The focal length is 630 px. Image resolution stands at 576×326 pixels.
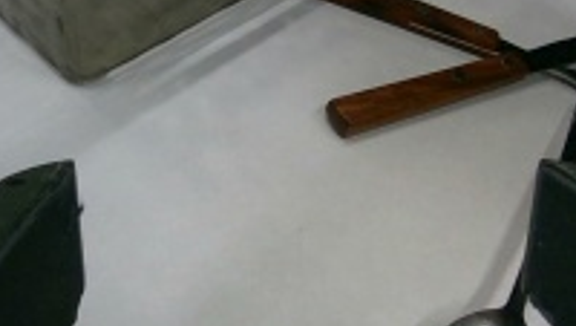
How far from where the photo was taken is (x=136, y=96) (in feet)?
0.800

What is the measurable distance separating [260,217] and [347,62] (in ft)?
0.309

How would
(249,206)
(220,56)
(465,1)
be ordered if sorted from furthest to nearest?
1. (465,1)
2. (220,56)
3. (249,206)

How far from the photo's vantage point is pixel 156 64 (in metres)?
0.257

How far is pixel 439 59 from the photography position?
0.959 feet

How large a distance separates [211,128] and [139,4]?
54mm

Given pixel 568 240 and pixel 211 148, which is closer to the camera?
pixel 568 240

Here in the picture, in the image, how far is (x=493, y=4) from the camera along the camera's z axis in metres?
0.328

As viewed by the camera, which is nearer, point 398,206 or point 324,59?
point 398,206

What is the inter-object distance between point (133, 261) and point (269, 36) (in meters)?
0.126

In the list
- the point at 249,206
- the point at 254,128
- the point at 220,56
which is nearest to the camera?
the point at 249,206

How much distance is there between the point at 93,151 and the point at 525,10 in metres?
0.233

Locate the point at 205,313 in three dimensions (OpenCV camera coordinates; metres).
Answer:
(-0.026, 0.047, 0.195)

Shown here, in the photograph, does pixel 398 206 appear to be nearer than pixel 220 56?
Yes

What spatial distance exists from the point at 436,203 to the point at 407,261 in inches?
1.19

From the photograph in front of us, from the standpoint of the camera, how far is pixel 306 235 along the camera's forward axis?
8.62 inches

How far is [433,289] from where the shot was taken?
215 mm

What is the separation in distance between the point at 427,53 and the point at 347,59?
41 millimetres

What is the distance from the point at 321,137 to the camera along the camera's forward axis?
0.249m

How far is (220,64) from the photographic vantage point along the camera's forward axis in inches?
10.39

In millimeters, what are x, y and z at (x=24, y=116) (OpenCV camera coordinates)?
(-98, -17, 228)

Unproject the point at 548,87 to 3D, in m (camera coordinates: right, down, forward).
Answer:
(0.119, -0.035, 0.292)

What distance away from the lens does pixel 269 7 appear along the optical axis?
0.293 meters
